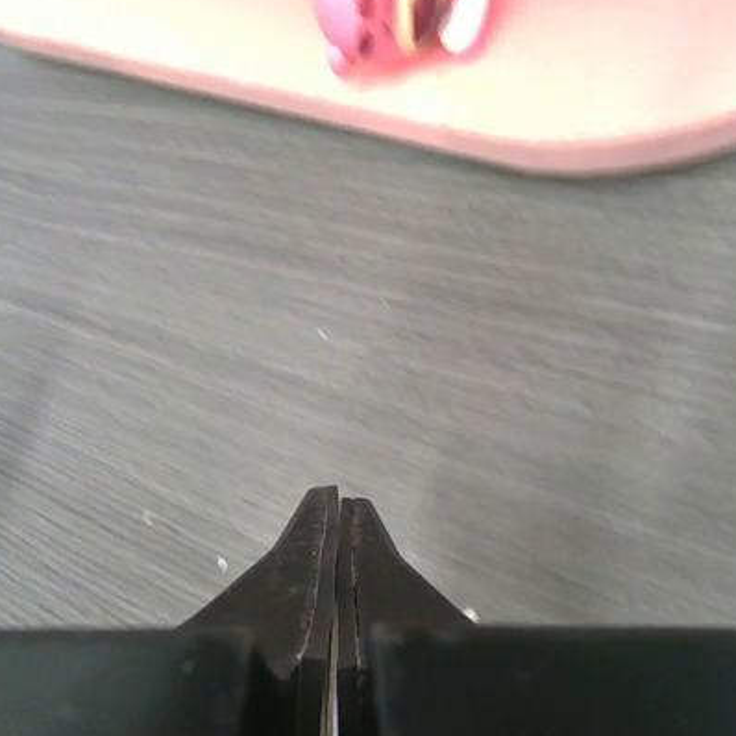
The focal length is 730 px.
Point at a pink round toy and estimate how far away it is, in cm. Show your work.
Position in the image: (374, 24)
Edge pixels: (322, 31), (479, 31)
Size in the image = 479 − 322 = 157 px
Physical size ≈ 4.0 cm
Depth = focal length × physical size / size in the image = 730 × 4.0 / 157 = 18.6 cm
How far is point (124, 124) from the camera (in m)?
0.279
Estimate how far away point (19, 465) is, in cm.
27.3
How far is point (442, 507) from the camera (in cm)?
20.0
